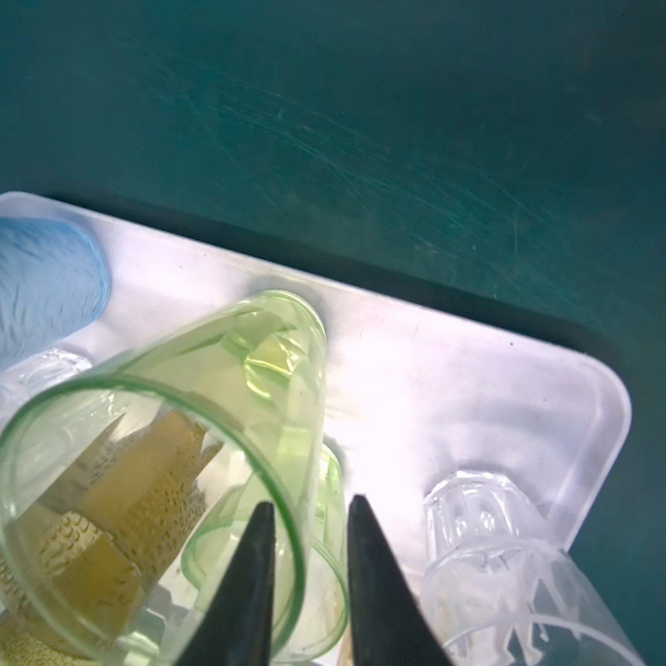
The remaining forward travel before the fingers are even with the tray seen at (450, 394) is 10.4 centimeters.
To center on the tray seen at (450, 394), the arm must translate right.
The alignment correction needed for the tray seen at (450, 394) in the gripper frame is 8.5 centimeters to the right and 4.8 centimeters down.
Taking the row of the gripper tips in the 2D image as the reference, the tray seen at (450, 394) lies above it.
